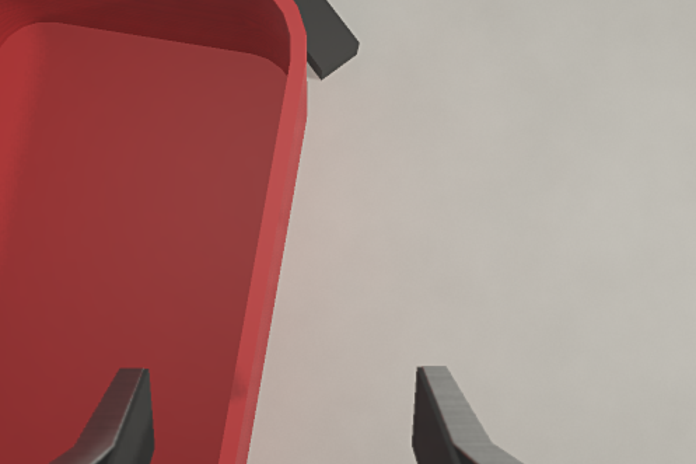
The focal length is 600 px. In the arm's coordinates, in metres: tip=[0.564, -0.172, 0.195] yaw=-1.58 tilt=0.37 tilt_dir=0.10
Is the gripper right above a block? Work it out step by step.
Block: pixel (315, 11)
Spot straight below the gripper: (295, 328)
Offset right in the image ≈ 0.011 m
Offset up in the image ≈ 0.141 m
Image right, in the arm's axes = (cos(yaw), sin(yaw)) = (cos(-1.58), sin(-1.58)) = (-0.009, -1.000)
Image up, in the arm's axes = (-sin(yaw), cos(yaw)) = (1.000, -0.009)
Move = offset right * image right + offset up * image up = 0.011 * (-0.009, -1.000) + 0.141 * (1.000, -0.009) = (0.141, -0.012) m
Target = tip + move = (0.564, -0.172) + (0.141, -0.012) = (0.705, -0.184) m
Length of the move = sqrt(0.141^2 + (-0.012)^2) = 0.142 m
Lined up (within 0.02 m)? 0.142 >= 0.02, so no
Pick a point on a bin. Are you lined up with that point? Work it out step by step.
Bin: pixel (34, 232)
Spot straight below the gripper: (295, 328)
Offset right in the image ≈ -0.119 m
Offset up in the image ≈ 0.045 m
Image right, in the arm's axes = (cos(yaw), sin(yaw)) = (cos(-1.58), sin(-1.58)) = (-0.009, -1.000)
Image up, in the arm's axes = (-sin(yaw), cos(yaw)) = (1.000, -0.009)
Move = offset right * image right + offset up * image up = -0.119 * (-0.009, -1.000) + 0.045 * (1.000, -0.009) = (0.046, 0.119) m
Target = tip + move = (0.564, -0.172) + (0.046, 0.119) = (0.610, -0.053) m
Length of the move = sqrt(0.046^2 + 0.119^2) = 0.128 m
Lined up (within 0.02 m)? 0.128 >= 0.02, so no
